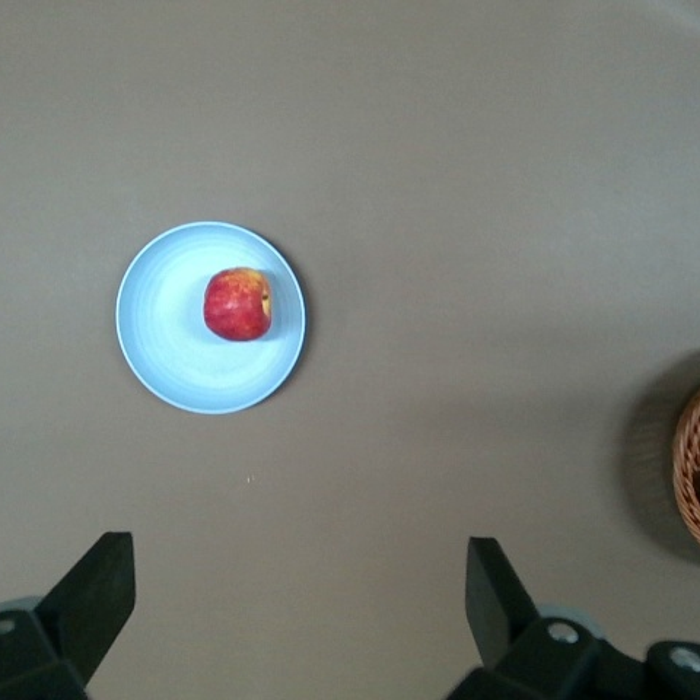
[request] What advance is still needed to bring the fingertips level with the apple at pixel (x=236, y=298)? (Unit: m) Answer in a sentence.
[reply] The forward distance from the fingertips along the tool axis to the apple at pixel (x=236, y=298) is 0.379 metres.
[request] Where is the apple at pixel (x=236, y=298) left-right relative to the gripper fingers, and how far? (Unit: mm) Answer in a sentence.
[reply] The left/right displacement of the apple at pixel (x=236, y=298) relative to the tool tip is 85 millimetres left.
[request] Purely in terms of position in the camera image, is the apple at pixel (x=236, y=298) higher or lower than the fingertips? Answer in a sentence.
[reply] The apple at pixel (x=236, y=298) is higher in the camera image.
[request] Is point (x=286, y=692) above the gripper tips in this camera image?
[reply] No.
